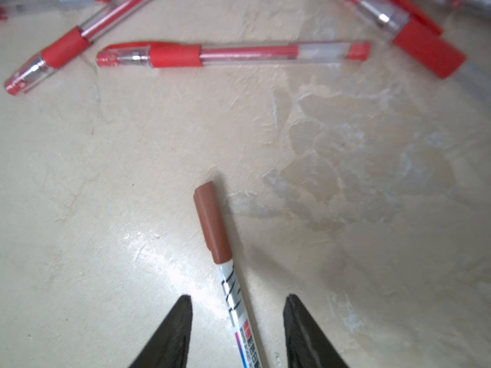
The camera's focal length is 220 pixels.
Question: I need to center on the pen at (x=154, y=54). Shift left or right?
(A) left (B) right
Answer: (A) left

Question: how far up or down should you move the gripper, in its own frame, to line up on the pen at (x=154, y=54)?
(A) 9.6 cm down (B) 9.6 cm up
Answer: (B) 9.6 cm up

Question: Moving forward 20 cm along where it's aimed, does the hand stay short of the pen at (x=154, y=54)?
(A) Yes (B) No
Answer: (B) No

